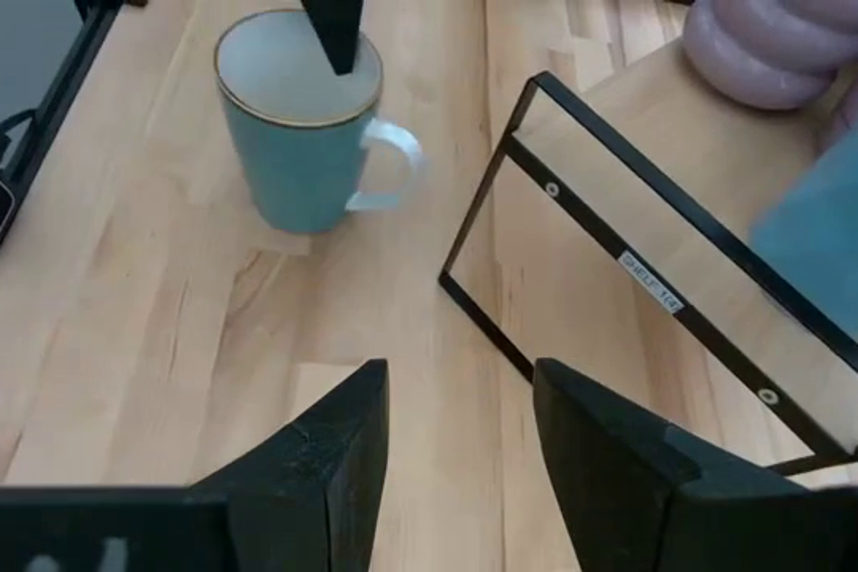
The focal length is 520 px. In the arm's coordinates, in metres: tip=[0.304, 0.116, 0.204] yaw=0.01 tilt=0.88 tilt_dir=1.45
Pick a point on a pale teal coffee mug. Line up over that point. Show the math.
Pale teal coffee mug: at (296, 129)
Where the gripper would land: (377, 505)
Offset right in the image ≈ -0.060 m
Offset up in the image ≈ 0.171 m
Image right, in the arm's axes = (cos(yaw), sin(yaw)) = (cos(0.01), sin(0.01)) = (1.000, 0.010)
Image up, in the arm's axes = (-sin(yaw), cos(yaw)) = (-0.010, 1.000)
Move = offset right × image right + offset up × image up = -0.060 × (1.000, 0.010) + 0.171 × (-0.010, 1.000) = (-0.062, 0.170) m
Target = tip + move = (0.304, 0.116) + (-0.062, 0.170) = (0.242, 0.286) m
Distance to move = √((-0.062)² + 0.170²) = 0.181 m
Lined up before moving (within 0.02 m)? 0.181 ≥ 0.02, so no
